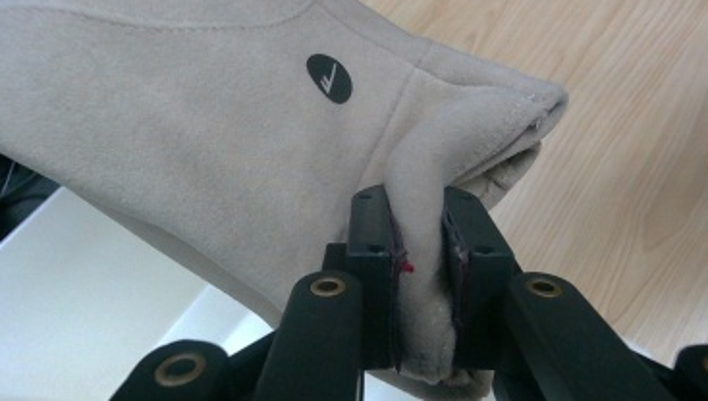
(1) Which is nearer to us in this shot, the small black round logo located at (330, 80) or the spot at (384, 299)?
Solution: spot at (384, 299)
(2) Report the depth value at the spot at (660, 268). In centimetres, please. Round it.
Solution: 26
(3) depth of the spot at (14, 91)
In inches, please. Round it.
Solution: 5
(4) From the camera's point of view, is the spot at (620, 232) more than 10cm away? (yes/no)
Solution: Yes.
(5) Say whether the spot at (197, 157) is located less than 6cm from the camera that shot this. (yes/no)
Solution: No.
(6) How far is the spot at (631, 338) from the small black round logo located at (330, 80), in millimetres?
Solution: 233
